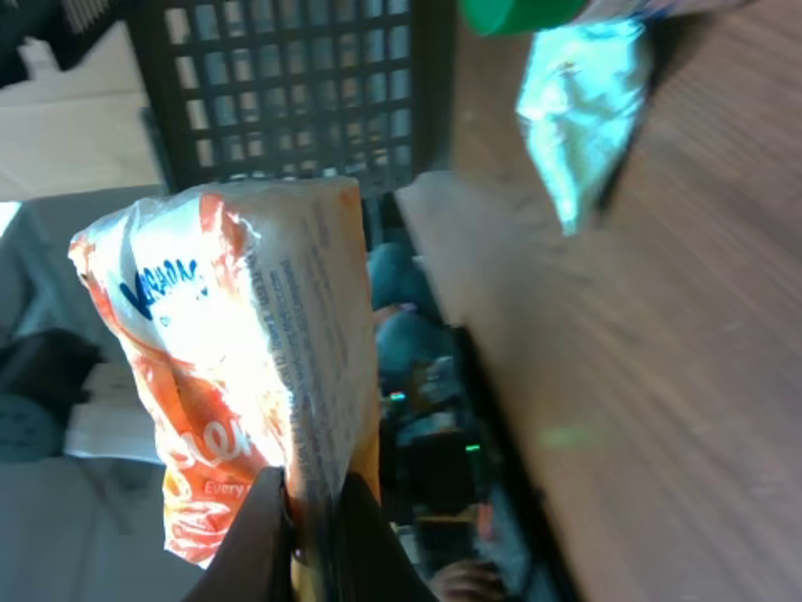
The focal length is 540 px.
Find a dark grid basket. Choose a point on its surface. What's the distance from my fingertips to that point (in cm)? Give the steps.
Where the fingertips would meet: pixel (326, 498), depth ~ 9.5 cm
Dark grid basket: pixel (283, 82), depth ~ 46.7 cm
Forward = object depth - fingertip depth = 46.7 - 9.5 = 37.2 cm
Right of the fingertips ~ -3.8 cm
Down from the fingertips ~ -22.1 cm
Distance = sqrt(forward**2 + right**2 + down**2) = sqrt(37.2**2 + (-3.8)**2 + (-22.1)**2) = 43.4 cm
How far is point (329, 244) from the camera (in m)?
0.084
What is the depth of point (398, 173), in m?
0.549
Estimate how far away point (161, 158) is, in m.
0.479
